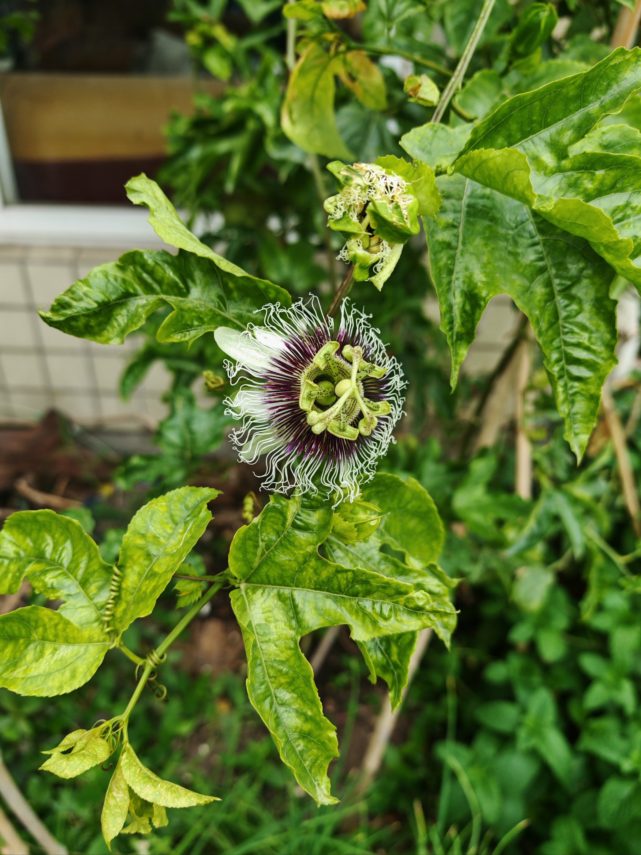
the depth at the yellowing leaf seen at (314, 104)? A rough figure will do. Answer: 42 centimeters.
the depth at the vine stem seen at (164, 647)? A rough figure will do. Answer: 28 centimeters.
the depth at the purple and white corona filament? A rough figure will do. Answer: 30 centimeters.
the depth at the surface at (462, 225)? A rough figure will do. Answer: 31 centimeters.
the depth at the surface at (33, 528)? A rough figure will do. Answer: 29 centimeters.
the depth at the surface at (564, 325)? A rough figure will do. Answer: 30 centimeters.
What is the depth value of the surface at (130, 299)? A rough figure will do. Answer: 31 centimeters.
